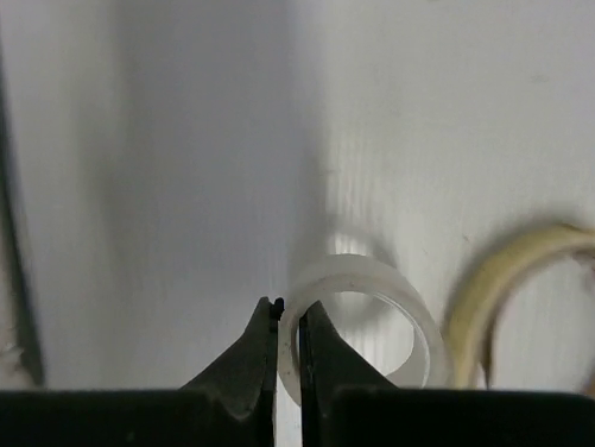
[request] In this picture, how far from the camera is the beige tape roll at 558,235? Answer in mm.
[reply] 162
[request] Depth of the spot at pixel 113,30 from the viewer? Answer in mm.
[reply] 146
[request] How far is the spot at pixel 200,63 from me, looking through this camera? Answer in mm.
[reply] 150
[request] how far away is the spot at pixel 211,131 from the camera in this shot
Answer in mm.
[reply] 154
